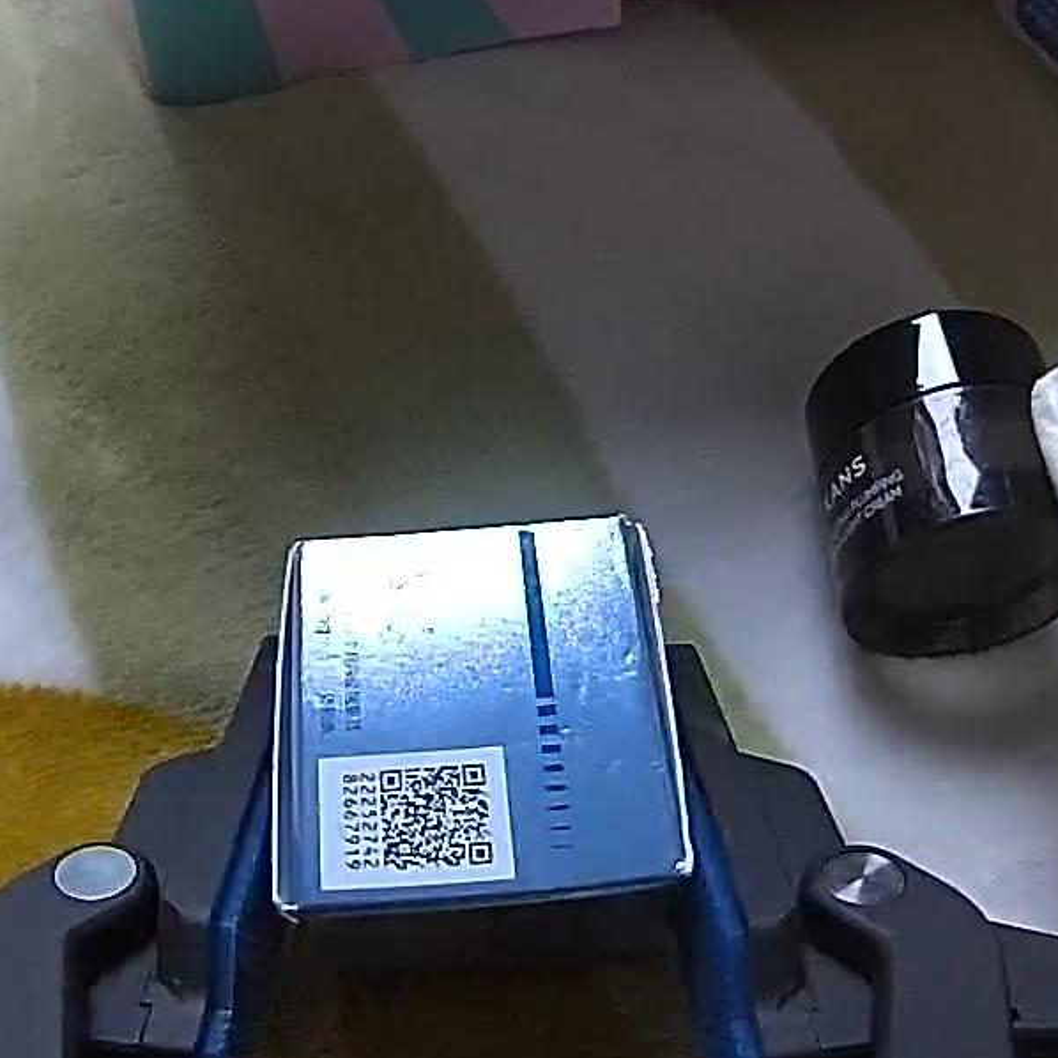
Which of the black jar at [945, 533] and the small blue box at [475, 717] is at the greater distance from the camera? the black jar
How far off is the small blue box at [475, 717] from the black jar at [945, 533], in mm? 59 mm
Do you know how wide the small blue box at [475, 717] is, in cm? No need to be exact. 3 cm
